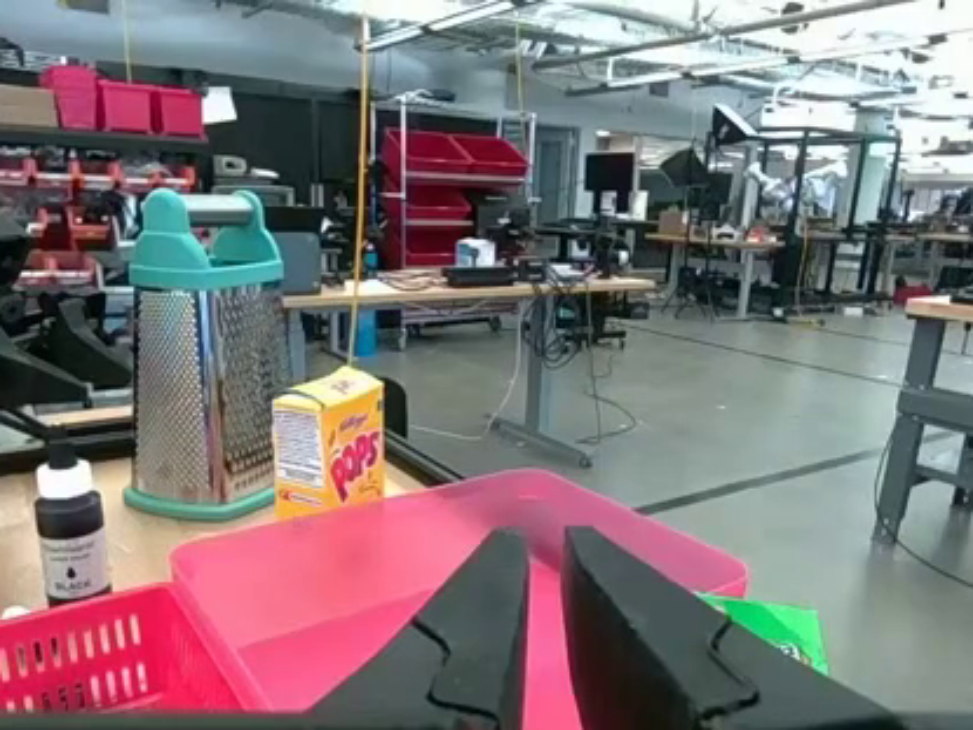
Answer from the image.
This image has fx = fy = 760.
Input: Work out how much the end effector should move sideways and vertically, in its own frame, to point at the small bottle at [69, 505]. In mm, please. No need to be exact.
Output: Go 229 millimeters to the left and 130 millimeters down.
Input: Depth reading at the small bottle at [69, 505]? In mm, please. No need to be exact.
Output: Its depth is about 416 millimeters.
